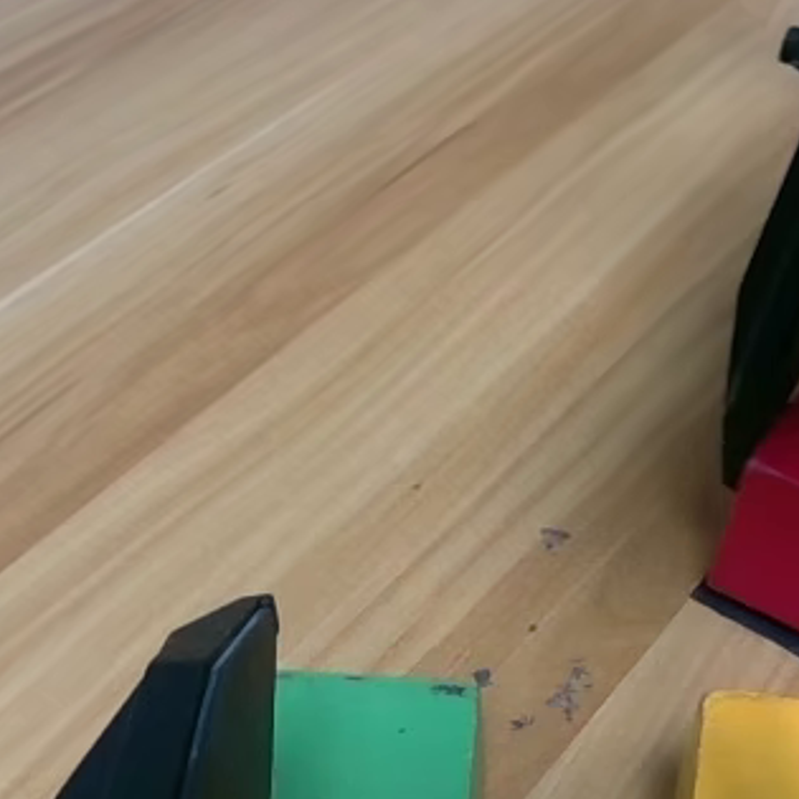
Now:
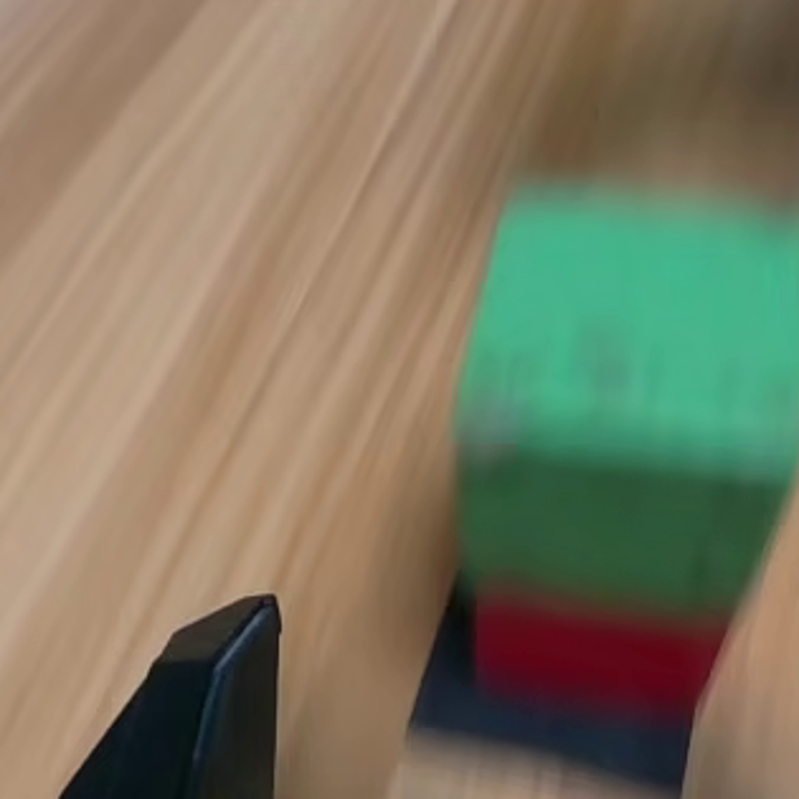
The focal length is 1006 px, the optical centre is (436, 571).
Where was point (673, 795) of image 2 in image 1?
out of view
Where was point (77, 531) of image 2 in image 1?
[520, 422]
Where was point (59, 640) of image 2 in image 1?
[489, 491]
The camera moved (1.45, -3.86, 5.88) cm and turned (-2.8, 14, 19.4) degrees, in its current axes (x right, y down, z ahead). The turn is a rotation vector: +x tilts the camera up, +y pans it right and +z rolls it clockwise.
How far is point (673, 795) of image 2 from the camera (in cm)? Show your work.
Match in image 1: out of view, so can't triangulate
Depth by eye ≈ 17.4 cm
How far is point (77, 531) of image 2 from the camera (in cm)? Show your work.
Match in image 1: (520, 422)
Lens distortion: small
Without the rotation = (520, 422) rotated by (2.8, -14, -19.4) degrees = (212, 391)
Shift in y = 391 - 531 = -140 px
Pixels from centre = 391 - 571 = -180 px
Depth = (focal length * move down - pixels from centre * move ahead) / shift = (1006 * (-3.86) - (-180) * 5.88) / (-140) = (-3883.16 - (-1058.4)) / (-140) = -2824.76 / (-140) = 20.2 cm
